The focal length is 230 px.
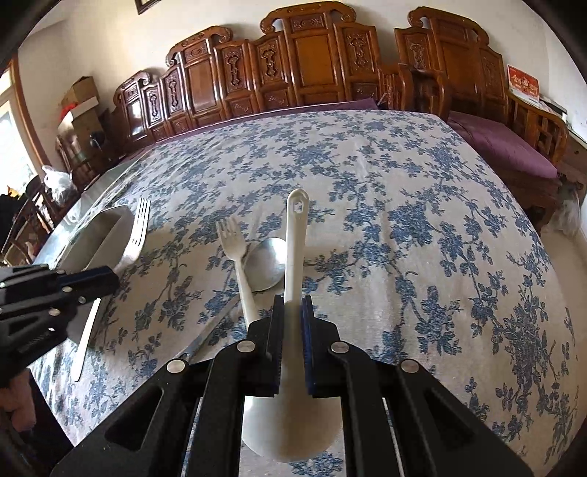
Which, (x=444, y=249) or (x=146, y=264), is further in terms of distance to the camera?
(x=146, y=264)

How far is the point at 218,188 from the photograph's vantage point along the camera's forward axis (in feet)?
1.09

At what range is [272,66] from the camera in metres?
0.94

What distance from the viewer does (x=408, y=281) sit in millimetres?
170

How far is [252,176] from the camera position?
33.1 cm

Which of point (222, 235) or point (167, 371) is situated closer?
point (167, 371)

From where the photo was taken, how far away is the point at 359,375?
6.3 centimetres

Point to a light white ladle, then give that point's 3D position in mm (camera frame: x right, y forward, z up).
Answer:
[294,264], at (1, 138, -10)

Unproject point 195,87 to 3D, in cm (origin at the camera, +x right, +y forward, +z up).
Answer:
(-61.8, 107.3, 102.4)

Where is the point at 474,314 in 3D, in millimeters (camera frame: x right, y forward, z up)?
(148, 133, -54)

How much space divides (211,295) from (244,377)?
0.14m

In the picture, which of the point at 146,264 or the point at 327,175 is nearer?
the point at 146,264

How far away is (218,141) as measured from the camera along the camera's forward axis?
1.666 feet

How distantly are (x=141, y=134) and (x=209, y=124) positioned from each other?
0.70 metres

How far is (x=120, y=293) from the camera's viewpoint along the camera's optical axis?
0.22 metres

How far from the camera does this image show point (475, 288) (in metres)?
0.15

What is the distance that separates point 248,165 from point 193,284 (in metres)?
0.24

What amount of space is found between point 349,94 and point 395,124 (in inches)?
29.87
